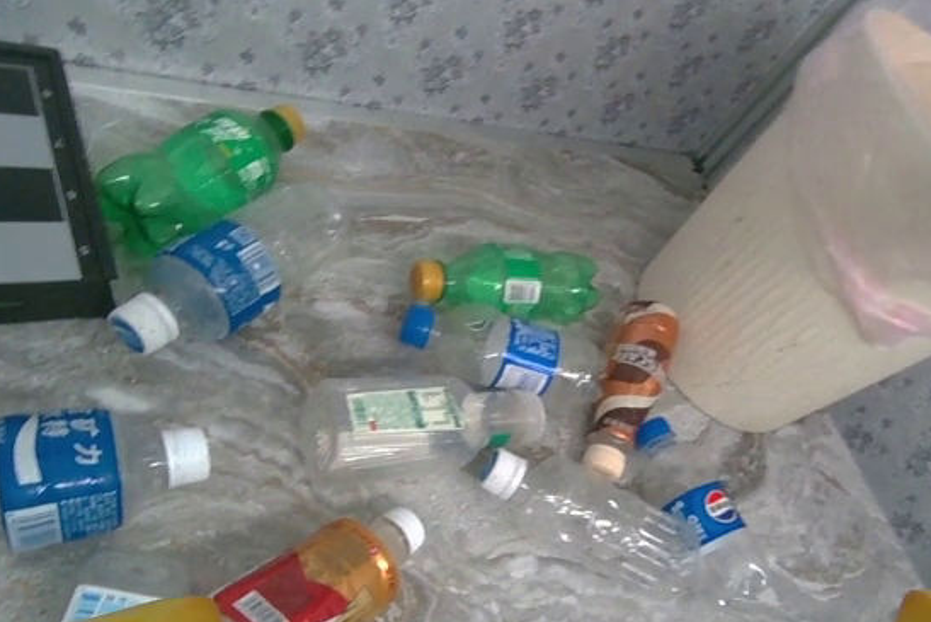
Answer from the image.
Operator: In a camera frame with z pointing forward, is the z-offset from the blue label @ <55, 460> to the green bottle @ <525, 282> positive or negative?
Robot: positive
Operator: In Hebrew reading order, which of the green bottle @ <525, 282> or the blue label @ <55, 460> would be read last?
Robot: the blue label
Operator: Should the photographer's focus distance for the blue label @ <55, 460> be set nearer or farther compared with that for the green bottle @ <525, 282>?
Robot: nearer
Operator: If the green bottle @ <525, 282> tows the blue label @ <55, 460> behind it, which way is the pair heading in the image, left or right?
Robot: right
